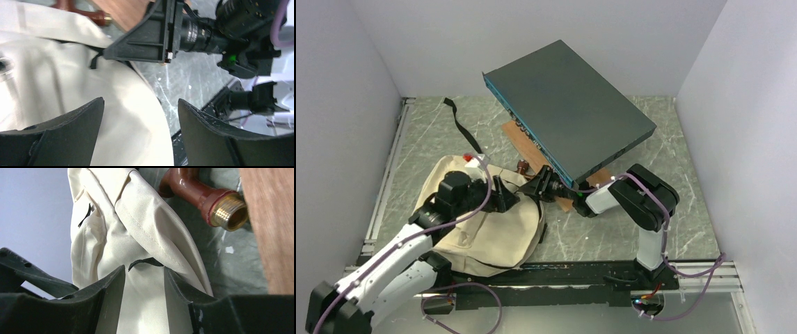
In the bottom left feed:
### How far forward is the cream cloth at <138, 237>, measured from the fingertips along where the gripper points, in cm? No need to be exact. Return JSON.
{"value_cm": 2}

